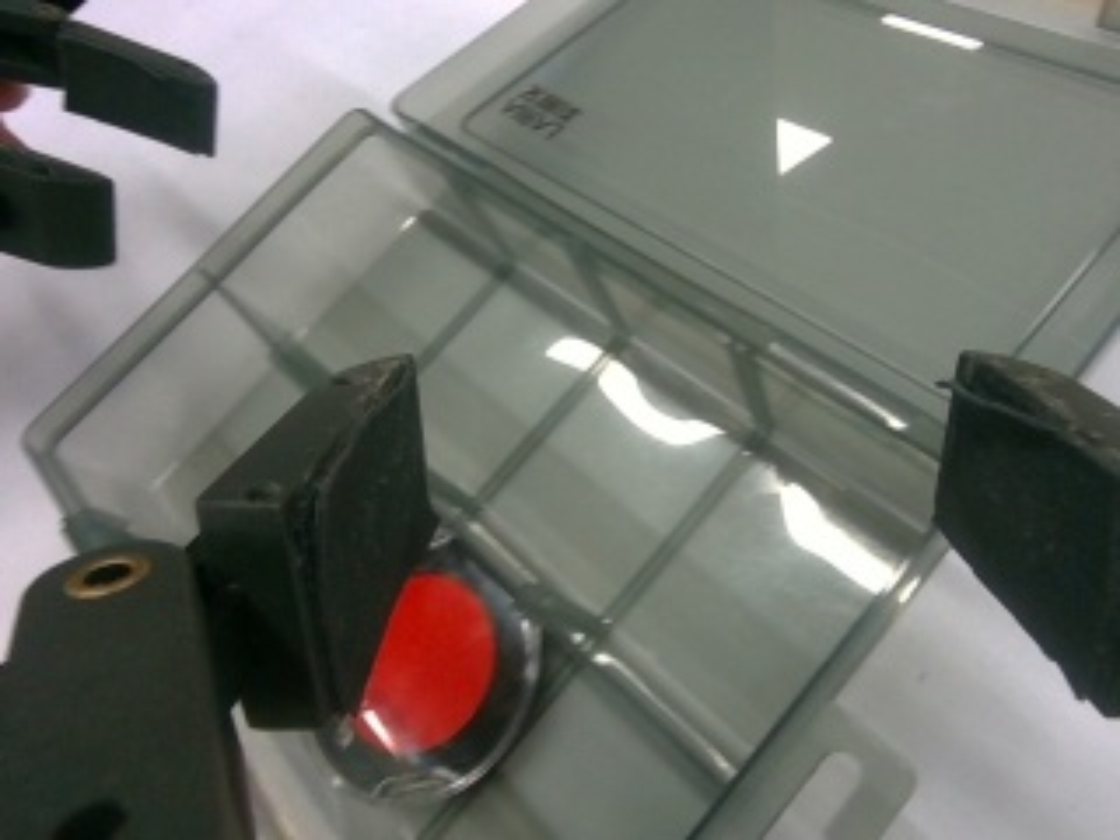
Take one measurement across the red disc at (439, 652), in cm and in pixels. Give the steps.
Actual size ≈ 3.8 cm
Opposite edges: (402, 753), (465, 586)
Size in pixels = sqrt((465 - 402)^2 + (753 - 586)^2) = 178 px
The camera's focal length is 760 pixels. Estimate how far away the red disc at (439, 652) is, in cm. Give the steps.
Distance from the camera = focal length * actual size / size in pixels = 760 * 3.8 / 178 = 16.2 cm
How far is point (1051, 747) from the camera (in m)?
0.141
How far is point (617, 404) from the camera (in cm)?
19.8
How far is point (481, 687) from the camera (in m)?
0.168
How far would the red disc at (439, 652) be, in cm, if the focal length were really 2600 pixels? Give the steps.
Distance from the camera = focal length * actual size / size in pixels = 2600 * 3.8 / 178 = 55.5 cm
